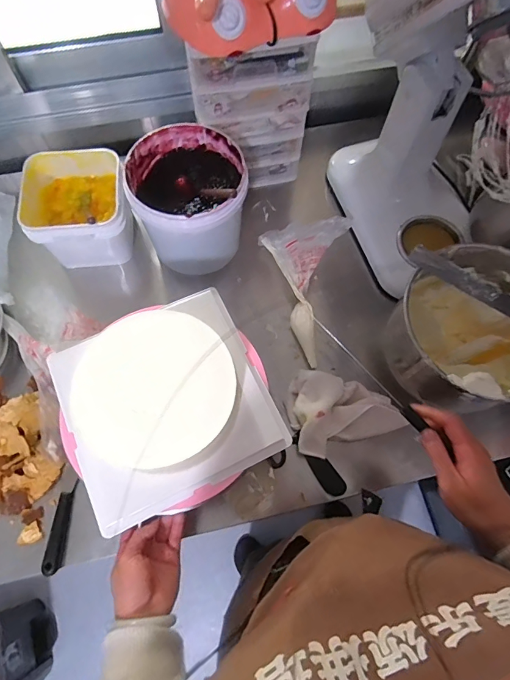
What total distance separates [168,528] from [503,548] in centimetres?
39.1

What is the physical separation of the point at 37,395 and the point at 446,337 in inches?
26.33

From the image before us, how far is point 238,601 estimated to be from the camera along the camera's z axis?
642 millimetres

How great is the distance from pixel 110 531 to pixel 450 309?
0.581m

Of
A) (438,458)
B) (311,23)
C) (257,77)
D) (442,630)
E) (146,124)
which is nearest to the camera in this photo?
(442,630)

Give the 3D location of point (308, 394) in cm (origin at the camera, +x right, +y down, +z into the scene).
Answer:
(8.8, 8.9, 65.7)

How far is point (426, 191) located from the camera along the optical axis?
0.795 meters

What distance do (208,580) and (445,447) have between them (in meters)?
1.048

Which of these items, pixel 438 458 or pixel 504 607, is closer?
pixel 504 607

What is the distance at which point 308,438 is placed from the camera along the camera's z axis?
641 millimetres

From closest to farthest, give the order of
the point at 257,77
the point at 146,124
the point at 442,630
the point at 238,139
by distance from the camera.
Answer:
the point at 442,630
the point at 257,77
the point at 238,139
the point at 146,124

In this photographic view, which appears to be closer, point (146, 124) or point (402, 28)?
point (402, 28)

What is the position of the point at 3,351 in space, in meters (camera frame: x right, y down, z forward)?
(-0.445, 0.021, 0.711)

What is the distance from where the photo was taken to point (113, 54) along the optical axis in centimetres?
78.3

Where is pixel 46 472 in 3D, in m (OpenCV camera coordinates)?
(-0.331, 0.209, 0.635)

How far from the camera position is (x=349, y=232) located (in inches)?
32.32

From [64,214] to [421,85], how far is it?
65.0cm

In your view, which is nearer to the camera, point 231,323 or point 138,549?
point 138,549

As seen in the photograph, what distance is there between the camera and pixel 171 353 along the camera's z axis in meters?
0.502

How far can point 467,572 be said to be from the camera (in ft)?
1.042

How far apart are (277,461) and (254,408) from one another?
0.154 metres

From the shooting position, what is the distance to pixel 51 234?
2.233 ft

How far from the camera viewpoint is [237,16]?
537 mm
